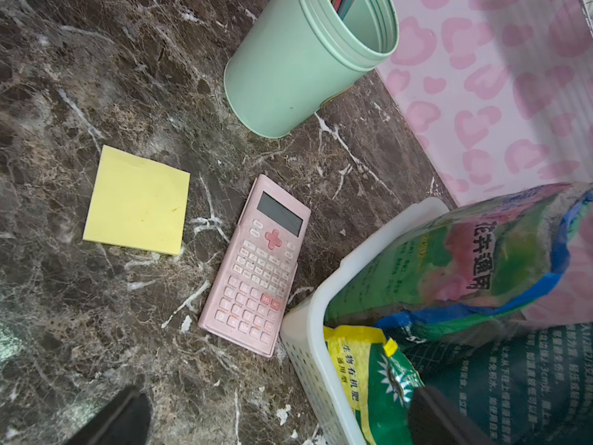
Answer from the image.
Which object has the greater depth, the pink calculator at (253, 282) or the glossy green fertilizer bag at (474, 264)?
The pink calculator sits farther back.
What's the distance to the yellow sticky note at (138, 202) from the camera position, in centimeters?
Close to 27.1 centimeters.
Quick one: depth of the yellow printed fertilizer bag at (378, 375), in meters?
Looks like 0.234 meters.
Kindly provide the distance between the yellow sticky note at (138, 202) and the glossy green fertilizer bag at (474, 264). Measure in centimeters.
Straight line: 26.3 centimeters.
